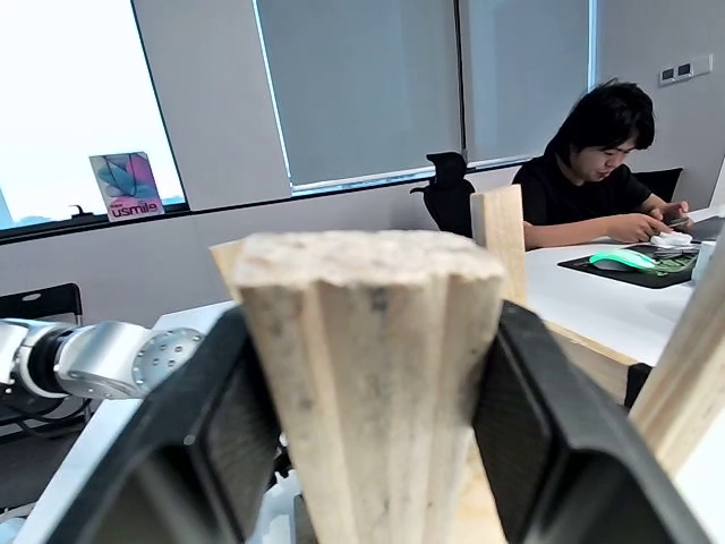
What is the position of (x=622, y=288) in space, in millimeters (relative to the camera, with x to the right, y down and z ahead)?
(482, -4, 651)

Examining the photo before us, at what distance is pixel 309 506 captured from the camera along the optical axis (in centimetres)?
8.6

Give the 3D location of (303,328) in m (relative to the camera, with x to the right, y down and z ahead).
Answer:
(-0.011, 0.006, 0.059)

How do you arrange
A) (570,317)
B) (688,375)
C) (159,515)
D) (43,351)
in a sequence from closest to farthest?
(159,515)
(688,375)
(43,351)
(570,317)

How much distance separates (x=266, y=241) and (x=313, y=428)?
40mm

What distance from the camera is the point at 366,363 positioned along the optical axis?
0.207ft

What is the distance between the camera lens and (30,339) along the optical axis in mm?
294

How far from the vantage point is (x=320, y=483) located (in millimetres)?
81

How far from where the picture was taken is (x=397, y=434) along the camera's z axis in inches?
2.89

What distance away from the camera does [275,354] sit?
0.204 feet

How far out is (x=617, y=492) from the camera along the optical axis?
0.048 m

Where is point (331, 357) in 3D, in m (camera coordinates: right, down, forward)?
(-0.006, 0.012, 0.062)

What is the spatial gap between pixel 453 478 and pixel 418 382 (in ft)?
0.118

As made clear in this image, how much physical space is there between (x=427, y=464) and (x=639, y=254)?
91.7 centimetres

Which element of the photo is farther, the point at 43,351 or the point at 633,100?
the point at 633,100

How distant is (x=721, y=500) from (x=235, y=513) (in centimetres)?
35.1

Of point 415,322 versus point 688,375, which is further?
point 688,375

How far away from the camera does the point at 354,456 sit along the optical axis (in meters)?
0.077

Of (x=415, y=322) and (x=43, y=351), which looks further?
(x=43, y=351)

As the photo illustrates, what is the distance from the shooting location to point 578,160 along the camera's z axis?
983mm

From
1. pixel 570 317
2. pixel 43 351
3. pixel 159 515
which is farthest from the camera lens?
pixel 570 317

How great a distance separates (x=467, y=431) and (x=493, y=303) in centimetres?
3.4

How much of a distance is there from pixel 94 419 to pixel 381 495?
54.1cm
